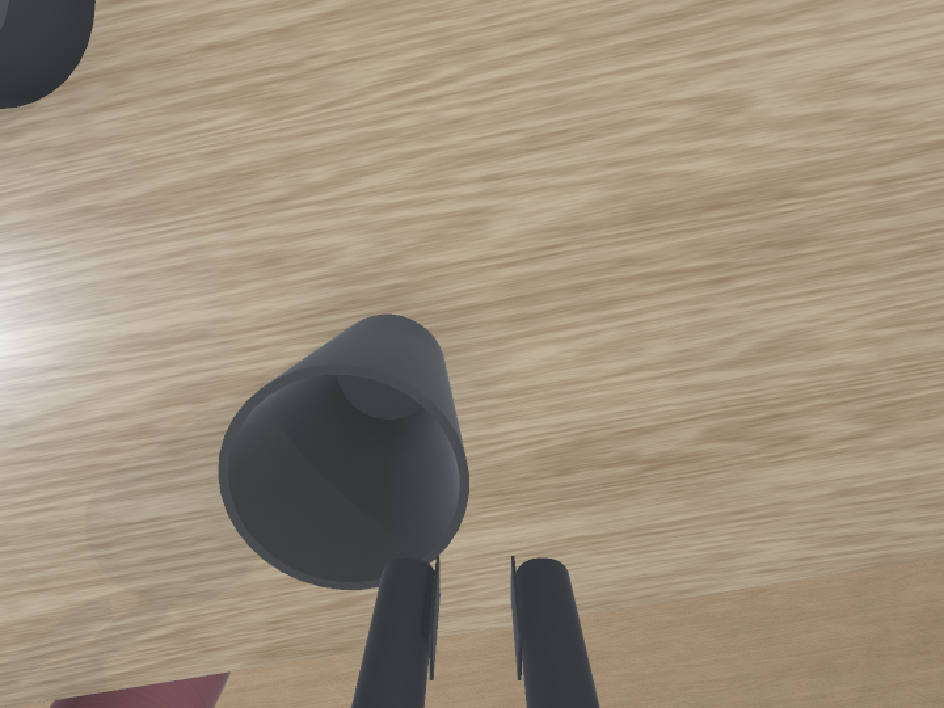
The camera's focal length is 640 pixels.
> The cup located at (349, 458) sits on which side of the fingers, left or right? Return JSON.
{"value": "left"}
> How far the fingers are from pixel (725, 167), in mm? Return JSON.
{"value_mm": 216}
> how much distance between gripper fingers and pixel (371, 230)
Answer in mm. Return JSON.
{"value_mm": 183}
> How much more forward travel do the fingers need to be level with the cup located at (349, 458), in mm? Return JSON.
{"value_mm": 127}
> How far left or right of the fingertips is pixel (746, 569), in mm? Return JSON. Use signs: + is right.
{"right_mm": 141}
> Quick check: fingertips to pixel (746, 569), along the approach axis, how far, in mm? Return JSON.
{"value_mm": 172}
